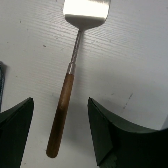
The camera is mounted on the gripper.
- How far are the pincers' tips from the spatula located at (64, 94) (millimetres)?
- Roughly 14mm.
